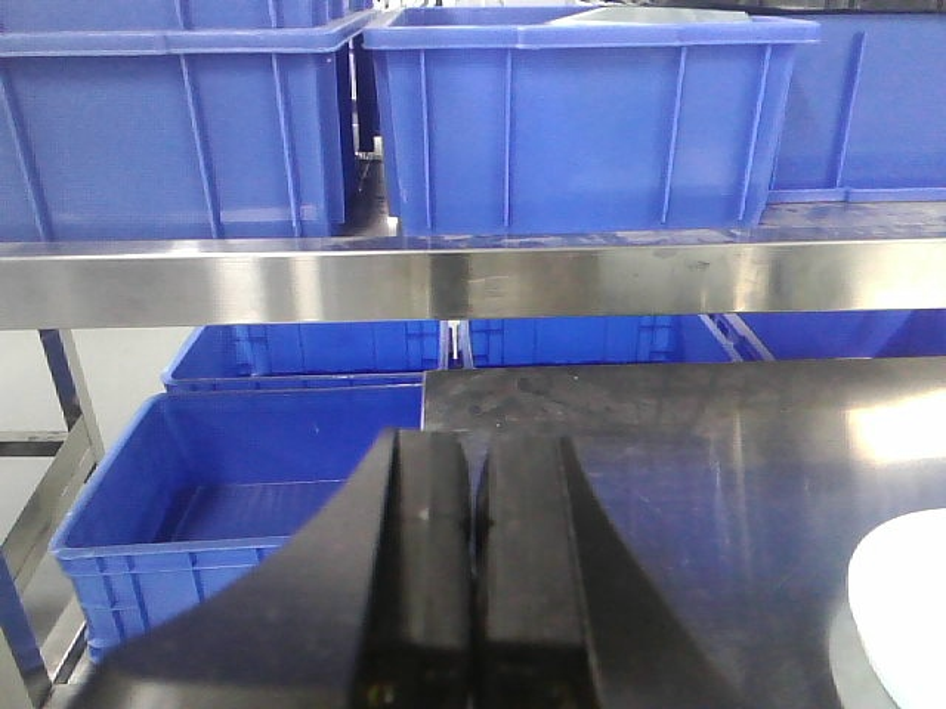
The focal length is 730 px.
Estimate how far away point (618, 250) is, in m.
0.565
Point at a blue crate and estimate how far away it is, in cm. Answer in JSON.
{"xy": [529, 126], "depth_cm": 59.2}
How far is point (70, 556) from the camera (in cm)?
77.1
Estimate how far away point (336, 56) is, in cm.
60.1
